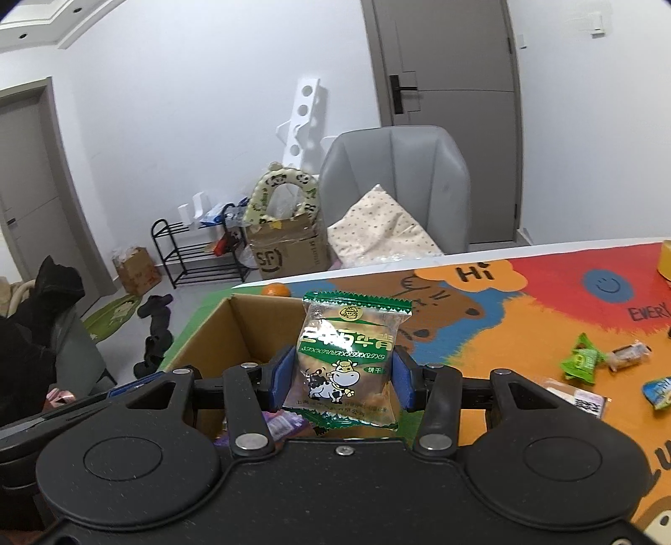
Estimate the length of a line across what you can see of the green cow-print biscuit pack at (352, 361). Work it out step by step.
True span ≈ 4.0 cm
Opposite edges: (297, 353), (390, 367)
Span in pixels = √((390 − 297)² + (367 − 353)²) = 94 px
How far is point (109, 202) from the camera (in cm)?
196.6
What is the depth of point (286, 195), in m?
1.631
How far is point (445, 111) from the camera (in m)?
1.567
